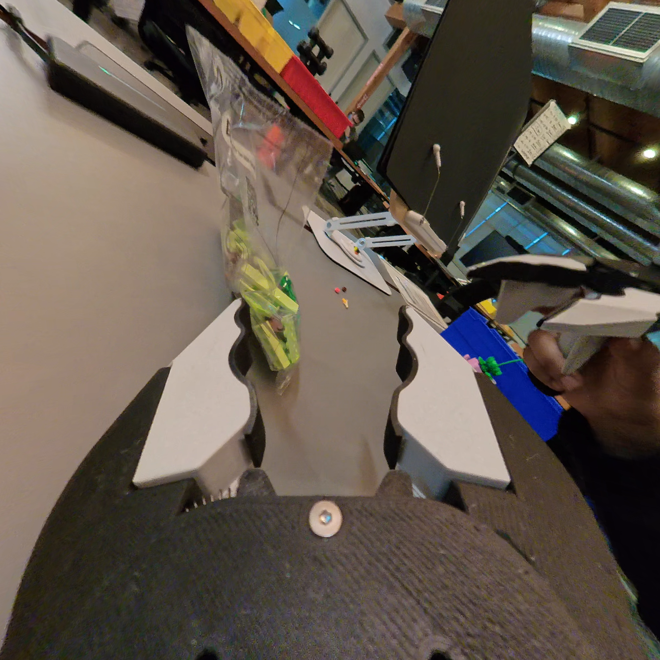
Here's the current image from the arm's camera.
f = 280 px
Measure the straight-line distance from pixel x=69, y=274 to pixel x=268, y=347. Report lengths in inches. No need to be exact. Use a full sentence.
Answer:
The 3D distance between pixel x=69, y=274 and pixel x=268, y=347 comes to 4 inches.
Which is closer to the camera if you compare pixel x=268, y=347 and the bag located at x=264, y=221? Use a full sentence.
Answer:
Of pixel x=268, y=347 and the bag located at x=264, y=221, the one in front from the camera's view is the bag located at x=264, y=221.
quick q: pixel x=629, y=330 under 2.7 inches from the cam?
Answer:
No.
Along the viewing direction, how far away is pixel x=576, y=321? Report lengths in inches. No need to be exact. Use a full sentence.
Answer:
The camera's distance to pixel x=576, y=321 comes out to 6 inches.
Tell me how far into the scene pixel x=363, y=326 sits, measured from the camera. Report lengths in inches. No need to be exact. Use a full sentence.
Answer:
The range from the camera to pixel x=363, y=326 is 15 inches.
Work out how far pixel x=629, y=330 is from the bag located at x=264, y=221. Report lengths in inches. No need to be exact. Use a full sentence.
Answer:
A string stretched from pixel x=629, y=330 to the bag located at x=264, y=221 would measure 8 inches.
